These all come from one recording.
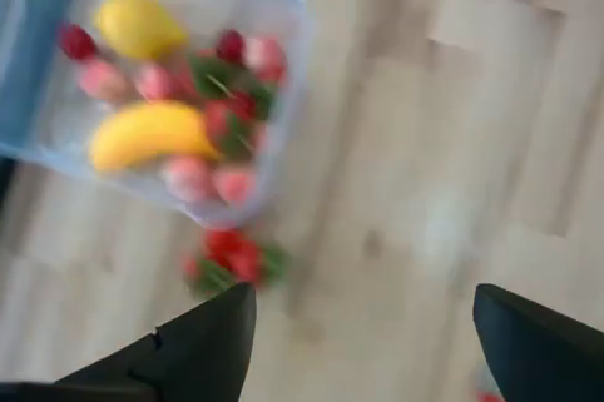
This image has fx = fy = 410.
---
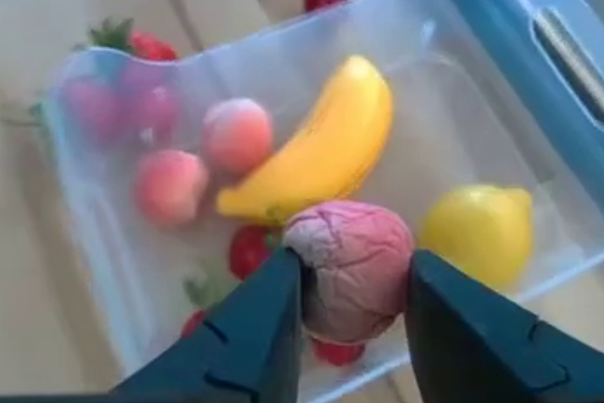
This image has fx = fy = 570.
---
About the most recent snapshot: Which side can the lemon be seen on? right
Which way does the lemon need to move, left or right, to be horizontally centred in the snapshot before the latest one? right
